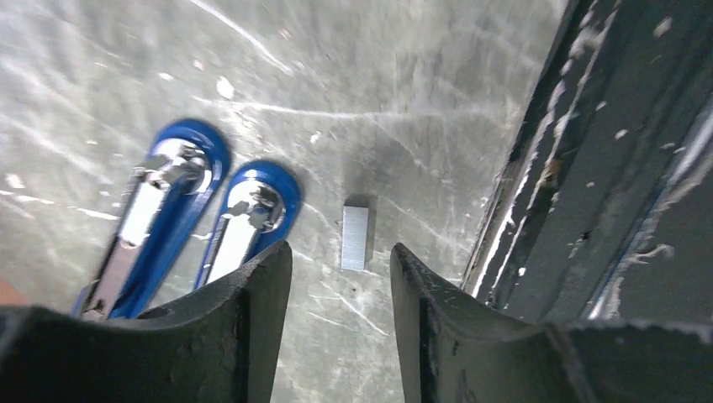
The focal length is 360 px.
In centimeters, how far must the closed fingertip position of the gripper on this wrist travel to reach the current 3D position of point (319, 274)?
6.0

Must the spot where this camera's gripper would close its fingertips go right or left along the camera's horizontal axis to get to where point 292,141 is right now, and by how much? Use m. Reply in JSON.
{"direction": "left", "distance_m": 0.024}

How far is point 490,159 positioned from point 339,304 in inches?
4.53

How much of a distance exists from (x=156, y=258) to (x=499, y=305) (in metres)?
0.191

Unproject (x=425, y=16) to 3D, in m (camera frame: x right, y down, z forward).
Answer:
(0.028, -0.075, 0.144)

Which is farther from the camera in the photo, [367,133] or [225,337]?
[367,133]

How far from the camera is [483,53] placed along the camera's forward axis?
14.7 centimetres

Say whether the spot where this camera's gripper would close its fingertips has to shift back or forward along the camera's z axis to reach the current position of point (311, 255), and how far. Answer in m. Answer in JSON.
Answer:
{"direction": "forward", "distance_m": 0.049}

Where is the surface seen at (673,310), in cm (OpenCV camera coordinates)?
(15.9, 5.3, 17.9)

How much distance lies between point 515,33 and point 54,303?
12.24 inches

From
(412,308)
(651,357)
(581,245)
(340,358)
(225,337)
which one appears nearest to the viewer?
(651,357)

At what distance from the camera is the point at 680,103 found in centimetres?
14.6

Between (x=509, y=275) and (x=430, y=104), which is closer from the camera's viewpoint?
(x=430, y=104)

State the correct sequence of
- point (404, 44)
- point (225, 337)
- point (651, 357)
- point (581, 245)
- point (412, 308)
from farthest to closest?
point (581, 245) > point (404, 44) > point (412, 308) > point (225, 337) > point (651, 357)

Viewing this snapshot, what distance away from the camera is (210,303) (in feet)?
0.268

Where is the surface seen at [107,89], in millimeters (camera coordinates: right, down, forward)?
(-119, -55, 172)

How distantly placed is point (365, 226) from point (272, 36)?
0.095 metres

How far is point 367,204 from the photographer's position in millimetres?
182

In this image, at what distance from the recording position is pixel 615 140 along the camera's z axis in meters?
0.155

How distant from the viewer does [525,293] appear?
0.629 feet

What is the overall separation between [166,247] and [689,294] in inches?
10.54

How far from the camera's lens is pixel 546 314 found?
0.195 metres

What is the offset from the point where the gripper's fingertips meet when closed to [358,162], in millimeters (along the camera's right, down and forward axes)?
(7, -37, 24)

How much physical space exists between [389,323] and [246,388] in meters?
0.125

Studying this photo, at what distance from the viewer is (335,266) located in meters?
0.199

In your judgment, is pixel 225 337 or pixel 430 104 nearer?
pixel 225 337

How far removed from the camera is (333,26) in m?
0.150
